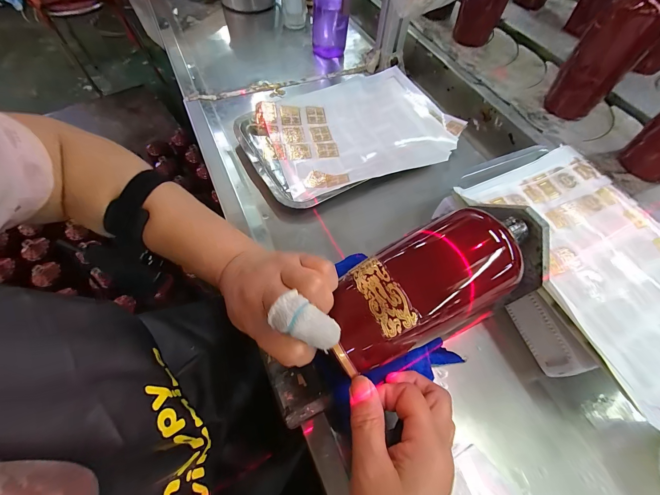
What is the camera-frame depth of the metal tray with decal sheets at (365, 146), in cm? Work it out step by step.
Edge pixels: (266, 186), (462, 120)
True size across the line of sight ≈ 33.6 cm
Size in the image = √((462 - 266)² + (186 - 120)²) = 207 px
Focal length ≈ 280 px
Distance from the camera = focal length · true size / size in the image = 280 · 33.6 / 207 = 45.4 cm
